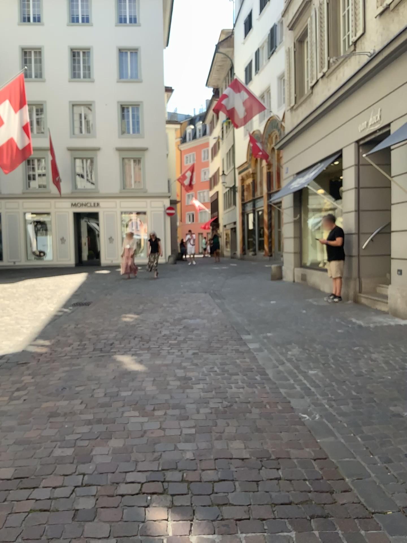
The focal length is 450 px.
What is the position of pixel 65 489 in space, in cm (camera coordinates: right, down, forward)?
(-70, 112, 230)

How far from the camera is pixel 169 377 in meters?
4.09

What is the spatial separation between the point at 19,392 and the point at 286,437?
2.27 m

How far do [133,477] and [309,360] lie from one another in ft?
8.56

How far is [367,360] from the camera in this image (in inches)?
176

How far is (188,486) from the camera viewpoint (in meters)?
2.34

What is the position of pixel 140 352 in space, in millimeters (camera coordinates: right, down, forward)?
(-705, 899, 4941)

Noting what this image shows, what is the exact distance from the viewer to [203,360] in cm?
464

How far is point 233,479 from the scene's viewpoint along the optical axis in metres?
2.40

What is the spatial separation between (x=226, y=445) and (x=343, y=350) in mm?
2492

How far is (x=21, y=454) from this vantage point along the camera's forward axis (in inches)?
106

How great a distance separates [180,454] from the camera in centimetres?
267

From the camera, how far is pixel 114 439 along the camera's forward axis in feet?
9.37

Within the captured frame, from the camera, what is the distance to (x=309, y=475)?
245 centimetres

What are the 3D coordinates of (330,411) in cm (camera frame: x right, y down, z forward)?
(94, 105, 335)
